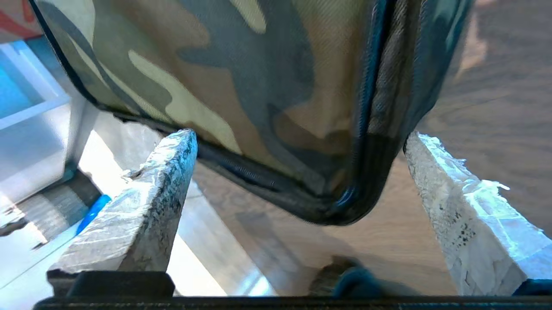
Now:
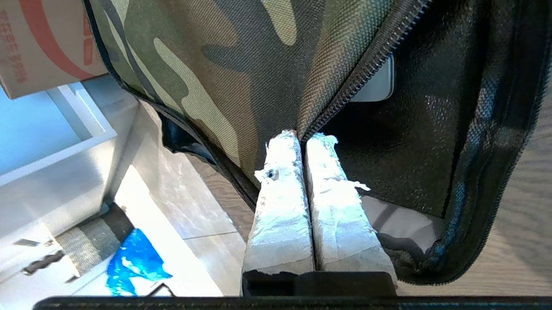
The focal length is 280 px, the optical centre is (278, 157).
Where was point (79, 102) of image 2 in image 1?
[24, 63]
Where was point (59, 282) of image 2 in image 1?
[25, 249]
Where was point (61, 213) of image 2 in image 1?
[20, 180]
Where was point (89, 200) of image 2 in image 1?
[49, 167]
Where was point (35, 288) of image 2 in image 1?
out of view
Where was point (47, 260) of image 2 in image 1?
[9, 228]
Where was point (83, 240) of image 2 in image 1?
[47, 207]
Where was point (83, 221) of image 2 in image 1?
[45, 187]
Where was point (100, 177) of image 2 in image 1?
[59, 142]
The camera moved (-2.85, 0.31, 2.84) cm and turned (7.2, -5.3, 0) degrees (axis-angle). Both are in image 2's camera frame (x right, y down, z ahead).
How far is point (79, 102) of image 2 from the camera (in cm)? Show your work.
In image 1: (24, 63)
Lens distortion: small
With the camera's turn undone = (24, 63) rotated by (-7.2, 5.3, 0) degrees = (75, 106)
Shift in x = 75 - 79 = -4 px, too small to triangulate
Depth ≈ 64.1 cm
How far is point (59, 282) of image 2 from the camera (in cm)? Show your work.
In image 1: (25, 249)
Lens distortion: small
With the camera's turn undone = (25, 249) rotated by (-7.2, 5.3, 0) degrees = (58, 281)
Shift in x = 58 - 59 = -1 px, too small to triangulate
Depth ≈ 151.6 cm
